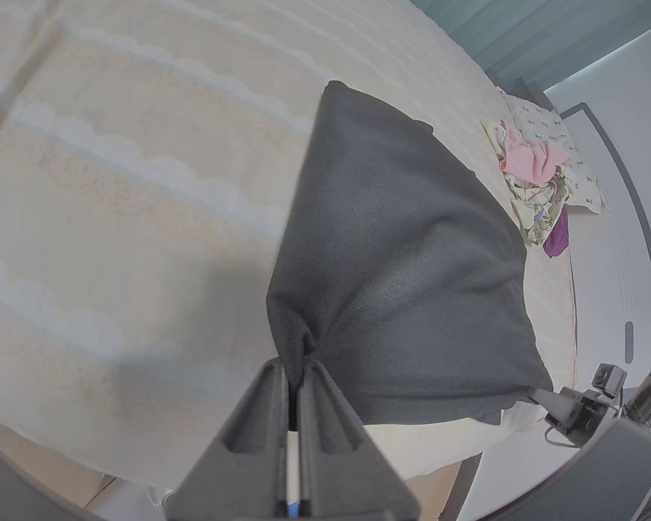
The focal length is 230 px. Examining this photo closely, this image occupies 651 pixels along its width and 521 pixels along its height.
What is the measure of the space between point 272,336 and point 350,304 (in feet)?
0.143

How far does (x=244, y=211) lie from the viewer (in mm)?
108

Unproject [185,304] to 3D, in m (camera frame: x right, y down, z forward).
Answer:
(-0.057, 0.019, 0.085)

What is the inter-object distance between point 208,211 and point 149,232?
28mm

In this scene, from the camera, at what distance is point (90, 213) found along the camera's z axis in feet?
0.220

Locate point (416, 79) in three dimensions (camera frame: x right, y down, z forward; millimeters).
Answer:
(142, -256, 276)

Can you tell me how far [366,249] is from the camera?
13.5 cm

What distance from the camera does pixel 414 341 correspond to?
0.480 ft

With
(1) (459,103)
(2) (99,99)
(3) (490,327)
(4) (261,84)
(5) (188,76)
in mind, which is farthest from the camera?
(1) (459,103)

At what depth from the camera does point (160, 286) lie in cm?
8.0

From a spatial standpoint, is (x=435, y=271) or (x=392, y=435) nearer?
(x=392, y=435)

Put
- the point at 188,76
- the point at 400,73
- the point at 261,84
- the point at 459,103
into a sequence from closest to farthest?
the point at 188,76, the point at 261,84, the point at 400,73, the point at 459,103

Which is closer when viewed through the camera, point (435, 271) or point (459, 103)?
point (435, 271)

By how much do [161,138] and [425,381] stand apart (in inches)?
8.46

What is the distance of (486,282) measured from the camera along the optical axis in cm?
20.8

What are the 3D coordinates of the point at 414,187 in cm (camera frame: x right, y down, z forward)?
(6.8, -5.4, 17.0)

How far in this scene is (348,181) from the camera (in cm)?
13.9

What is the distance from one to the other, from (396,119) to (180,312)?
0.202 meters

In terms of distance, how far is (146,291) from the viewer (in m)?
0.077

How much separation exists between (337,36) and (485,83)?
97.4cm

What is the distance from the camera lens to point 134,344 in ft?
0.229

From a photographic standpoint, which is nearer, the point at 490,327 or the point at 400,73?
the point at 490,327

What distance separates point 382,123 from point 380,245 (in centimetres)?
10.0
